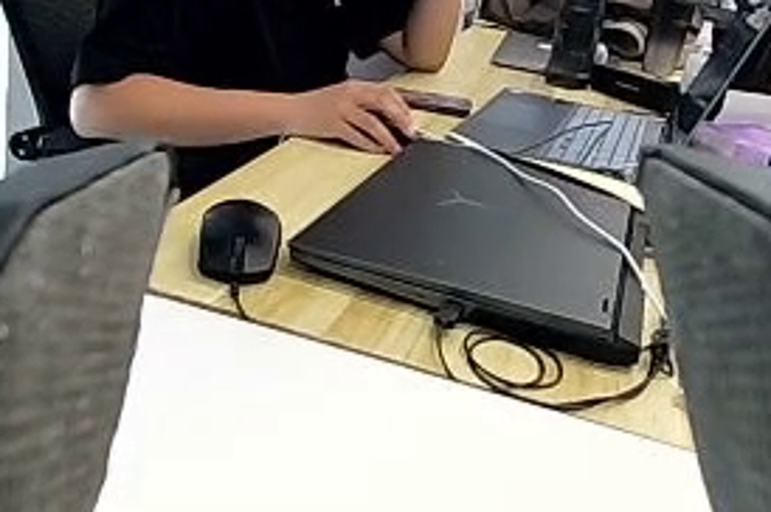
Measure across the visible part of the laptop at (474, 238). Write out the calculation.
True span ≈ 28.3 cm
Opposite edges: (347, 195), (643, 295)
Span in the image = √((643 − 347)² + (295 − 195)²) = 312 px
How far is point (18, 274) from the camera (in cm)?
6.6
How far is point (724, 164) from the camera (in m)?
0.09
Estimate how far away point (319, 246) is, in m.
0.68
